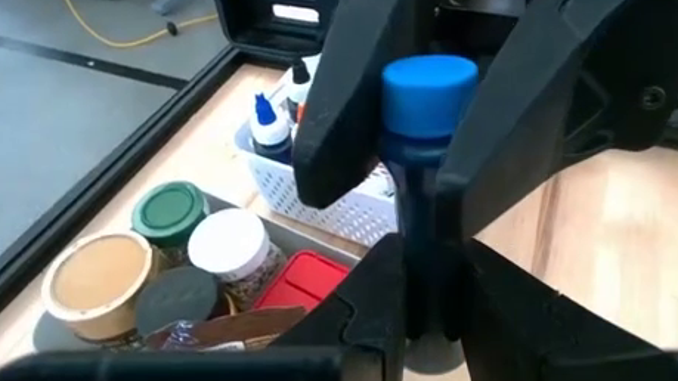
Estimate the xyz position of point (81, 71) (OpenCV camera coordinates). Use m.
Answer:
(-1.143, -0.535, 2.244)

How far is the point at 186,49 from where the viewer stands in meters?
2.264

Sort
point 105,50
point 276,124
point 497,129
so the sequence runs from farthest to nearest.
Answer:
point 105,50, point 276,124, point 497,129

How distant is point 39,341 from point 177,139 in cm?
26.9

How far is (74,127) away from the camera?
198.3 centimetres

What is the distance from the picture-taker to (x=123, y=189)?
487mm

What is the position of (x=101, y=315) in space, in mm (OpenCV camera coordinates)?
(-123, 65, 264)

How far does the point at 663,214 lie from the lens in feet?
1.251

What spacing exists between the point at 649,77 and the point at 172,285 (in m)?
0.242

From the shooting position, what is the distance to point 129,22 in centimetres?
248.5

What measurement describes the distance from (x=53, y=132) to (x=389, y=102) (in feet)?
7.256

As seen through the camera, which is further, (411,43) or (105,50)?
(105,50)

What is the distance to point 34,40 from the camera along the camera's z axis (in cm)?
246.9

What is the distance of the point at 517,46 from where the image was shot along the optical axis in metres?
0.074

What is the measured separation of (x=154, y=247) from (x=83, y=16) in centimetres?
275.1

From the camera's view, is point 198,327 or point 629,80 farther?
point 198,327

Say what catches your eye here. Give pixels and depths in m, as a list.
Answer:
- blue cap (429, 92): 0.073 m

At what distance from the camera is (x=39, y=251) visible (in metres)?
0.429
